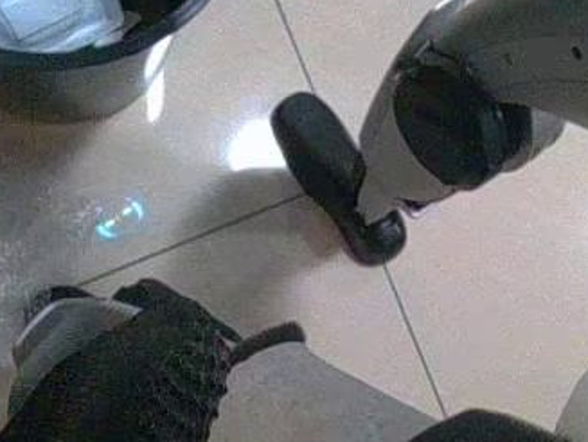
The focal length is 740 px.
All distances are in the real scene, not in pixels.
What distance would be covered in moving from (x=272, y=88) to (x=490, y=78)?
0.371 metres

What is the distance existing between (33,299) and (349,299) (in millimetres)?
274

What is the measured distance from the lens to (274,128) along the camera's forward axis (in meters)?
0.682

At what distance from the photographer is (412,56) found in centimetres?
39.7

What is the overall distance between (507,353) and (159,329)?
0.676 meters

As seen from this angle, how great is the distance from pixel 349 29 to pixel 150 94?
19.8cm

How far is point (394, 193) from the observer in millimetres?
521

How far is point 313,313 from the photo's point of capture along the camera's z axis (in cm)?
69.0

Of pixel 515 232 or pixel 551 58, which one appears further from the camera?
pixel 515 232

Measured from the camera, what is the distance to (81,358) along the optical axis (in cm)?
8.8

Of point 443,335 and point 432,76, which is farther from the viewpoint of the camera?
point 443,335

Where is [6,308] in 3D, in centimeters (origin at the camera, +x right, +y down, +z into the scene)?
(-22.6, 7.1, 61.3)

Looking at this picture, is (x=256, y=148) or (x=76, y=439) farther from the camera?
(x=256, y=148)

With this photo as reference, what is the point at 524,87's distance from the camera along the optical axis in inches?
12.48

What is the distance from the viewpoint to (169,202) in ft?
2.170

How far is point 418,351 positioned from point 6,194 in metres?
0.387

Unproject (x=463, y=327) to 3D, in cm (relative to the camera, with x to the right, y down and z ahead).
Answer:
(16.9, 10.7, 71.3)

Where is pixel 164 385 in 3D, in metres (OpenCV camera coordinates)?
(-0.014, 0.019, 0.085)

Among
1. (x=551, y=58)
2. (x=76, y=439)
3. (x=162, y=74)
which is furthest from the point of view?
(x=162, y=74)

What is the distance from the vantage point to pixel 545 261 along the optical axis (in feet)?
2.392

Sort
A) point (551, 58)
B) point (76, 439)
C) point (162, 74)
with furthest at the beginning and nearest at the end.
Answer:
1. point (162, 74)
2. point (551, 58)
3. point (76, 439)

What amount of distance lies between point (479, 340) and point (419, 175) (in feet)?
1.092

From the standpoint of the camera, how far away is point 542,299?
0.726 metres
